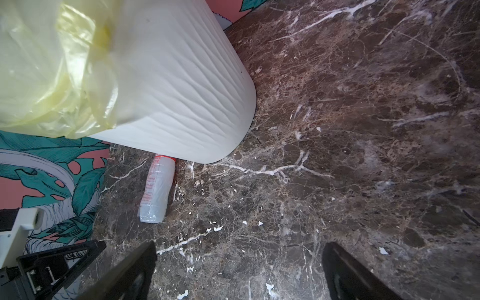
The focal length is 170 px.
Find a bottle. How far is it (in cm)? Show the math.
Pixel: (157, 192)
Opposite edges: (145, 187), (169, 192)
Apparent size = √((169 − 145)² + (192 − 187)²) = 25 px
Physical size ≈ 5.1 cm
Distance = focal length × physical size ÷ apparent size = 170 × 5.1 ÷ 25 = 34.7 cm
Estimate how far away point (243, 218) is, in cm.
28.7
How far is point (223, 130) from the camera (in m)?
0.273
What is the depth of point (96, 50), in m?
0.114
